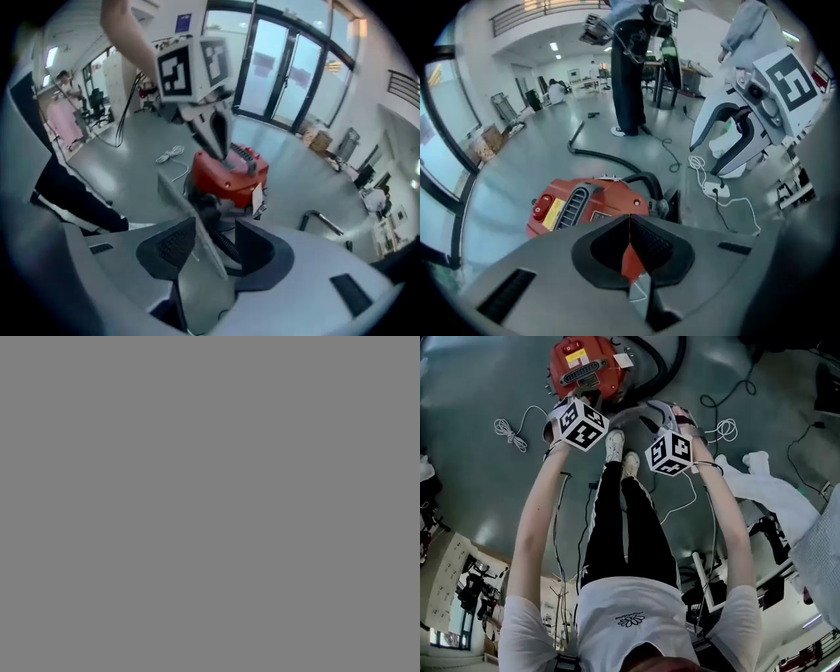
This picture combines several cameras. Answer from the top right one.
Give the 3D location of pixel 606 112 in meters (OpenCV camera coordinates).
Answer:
(-0.388, -0.883, 1.510)

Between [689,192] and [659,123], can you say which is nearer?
[689,192]

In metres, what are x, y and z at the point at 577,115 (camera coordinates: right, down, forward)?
(-0.917, -0.889, 1.517)

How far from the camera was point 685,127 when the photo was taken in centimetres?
122.7

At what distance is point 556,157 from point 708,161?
1535 mm

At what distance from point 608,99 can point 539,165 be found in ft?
6.816

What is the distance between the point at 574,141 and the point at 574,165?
38.1cm

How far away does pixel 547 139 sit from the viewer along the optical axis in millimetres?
1096

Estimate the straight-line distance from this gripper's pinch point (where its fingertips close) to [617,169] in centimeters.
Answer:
67.6

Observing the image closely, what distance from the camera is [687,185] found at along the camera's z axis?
692 millimetres

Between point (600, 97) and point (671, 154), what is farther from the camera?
point (600, 97)

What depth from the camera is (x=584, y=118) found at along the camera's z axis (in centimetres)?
141.5

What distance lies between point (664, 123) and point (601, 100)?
5.657 ft

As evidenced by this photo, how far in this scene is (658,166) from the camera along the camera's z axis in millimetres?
806

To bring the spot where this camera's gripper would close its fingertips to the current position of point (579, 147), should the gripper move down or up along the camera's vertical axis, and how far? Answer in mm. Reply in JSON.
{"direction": "up", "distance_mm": 253}

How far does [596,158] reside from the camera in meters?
0.858

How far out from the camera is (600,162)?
82.3 centimetres

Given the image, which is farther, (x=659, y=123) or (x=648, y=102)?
(x=648, y=102)

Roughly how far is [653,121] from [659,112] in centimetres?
36.6

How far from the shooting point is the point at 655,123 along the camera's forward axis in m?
1.259

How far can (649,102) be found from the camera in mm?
1878

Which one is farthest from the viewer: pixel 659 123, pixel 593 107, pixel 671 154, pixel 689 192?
pixel 593 107

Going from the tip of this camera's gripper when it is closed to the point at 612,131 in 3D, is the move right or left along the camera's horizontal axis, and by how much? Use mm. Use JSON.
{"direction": "left", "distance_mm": 206}

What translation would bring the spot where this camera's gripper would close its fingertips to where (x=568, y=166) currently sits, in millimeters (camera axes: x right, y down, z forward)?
(-545, -55, 689)

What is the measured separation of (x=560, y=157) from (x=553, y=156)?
0.113 metres

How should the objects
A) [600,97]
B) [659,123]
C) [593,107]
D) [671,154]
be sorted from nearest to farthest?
[671,154]
[659,123]
[593,107]
[600,97]

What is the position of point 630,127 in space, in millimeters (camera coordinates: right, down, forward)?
(8, -413, 998)
